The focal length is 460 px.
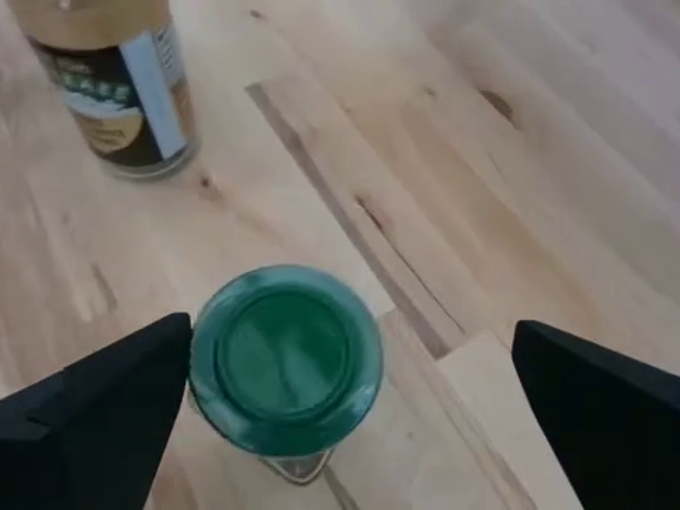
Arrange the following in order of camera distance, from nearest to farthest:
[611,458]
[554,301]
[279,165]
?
[611,458], [554,301], [279,165]

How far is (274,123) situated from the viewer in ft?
0.899

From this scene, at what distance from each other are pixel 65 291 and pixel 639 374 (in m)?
0.228

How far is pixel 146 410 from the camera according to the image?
3.21 inches

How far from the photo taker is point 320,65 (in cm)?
30.0

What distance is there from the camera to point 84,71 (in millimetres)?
176

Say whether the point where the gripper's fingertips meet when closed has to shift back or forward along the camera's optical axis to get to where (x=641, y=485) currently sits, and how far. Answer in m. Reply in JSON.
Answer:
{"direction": "back", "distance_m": 0.035}

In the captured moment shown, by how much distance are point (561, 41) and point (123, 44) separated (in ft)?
0.975

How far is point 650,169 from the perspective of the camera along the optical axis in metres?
0.288

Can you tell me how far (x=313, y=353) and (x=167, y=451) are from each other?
4.86 inches

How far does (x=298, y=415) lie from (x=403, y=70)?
10.38 inches

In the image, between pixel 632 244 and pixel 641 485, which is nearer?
pixel 641 485

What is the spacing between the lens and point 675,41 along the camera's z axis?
1.134ft

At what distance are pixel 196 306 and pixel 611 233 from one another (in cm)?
22.8

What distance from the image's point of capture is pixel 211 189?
0.817 feet

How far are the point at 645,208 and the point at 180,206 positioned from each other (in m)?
0.263

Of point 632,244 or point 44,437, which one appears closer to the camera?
point 44,437

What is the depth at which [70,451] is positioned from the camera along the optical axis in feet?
0.196

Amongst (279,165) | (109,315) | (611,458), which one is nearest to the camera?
(611,458)

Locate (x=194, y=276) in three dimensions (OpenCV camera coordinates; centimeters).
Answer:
(-7.3, 1.1, 22.5)

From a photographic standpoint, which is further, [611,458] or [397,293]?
[397,293]

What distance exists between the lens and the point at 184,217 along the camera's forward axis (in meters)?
0.240

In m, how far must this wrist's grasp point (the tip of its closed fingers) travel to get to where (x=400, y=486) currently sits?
0.117

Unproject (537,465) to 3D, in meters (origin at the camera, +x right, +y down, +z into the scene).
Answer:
(0.086, 0.092, 0.204)

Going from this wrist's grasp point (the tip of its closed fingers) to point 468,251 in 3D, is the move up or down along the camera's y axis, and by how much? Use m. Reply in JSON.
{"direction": "up", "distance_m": 0.021}

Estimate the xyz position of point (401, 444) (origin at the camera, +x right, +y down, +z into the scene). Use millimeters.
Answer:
(27, 83, 201)

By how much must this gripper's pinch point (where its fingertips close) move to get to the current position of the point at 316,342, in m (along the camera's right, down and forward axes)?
(-0.010, 0.001, -0.004)
